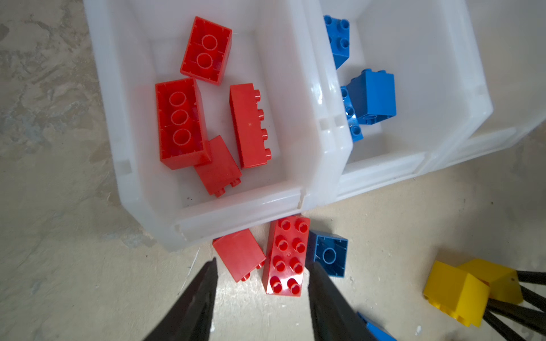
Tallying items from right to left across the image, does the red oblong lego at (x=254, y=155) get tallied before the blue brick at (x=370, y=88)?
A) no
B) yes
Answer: A)
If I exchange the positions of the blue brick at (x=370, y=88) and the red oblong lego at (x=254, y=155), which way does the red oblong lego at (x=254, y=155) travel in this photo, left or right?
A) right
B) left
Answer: A)
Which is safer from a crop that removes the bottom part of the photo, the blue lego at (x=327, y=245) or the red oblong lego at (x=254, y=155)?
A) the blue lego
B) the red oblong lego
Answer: B)
